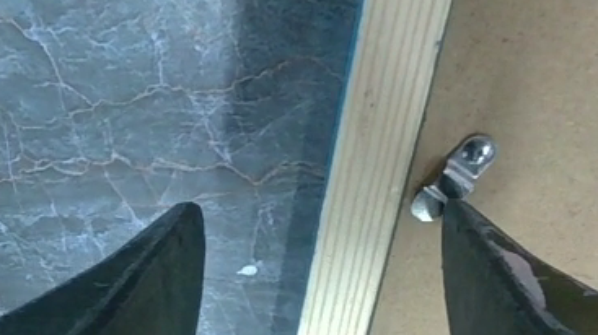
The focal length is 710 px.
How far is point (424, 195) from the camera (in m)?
0.160
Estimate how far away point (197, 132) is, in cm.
15.9
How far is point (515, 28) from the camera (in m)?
0.143
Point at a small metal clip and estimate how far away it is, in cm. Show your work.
Location: (468, 161)
Endpoints: (421, 219), (489, 138)
Apparent size = sqrt((489 - 421)^2 + (219 - 138)^2) = 106 px
True size ≈ 2.5 cm
Distance = focal length * true size / apparent size = 710 * 2.5 / 106 = 16.7 cm
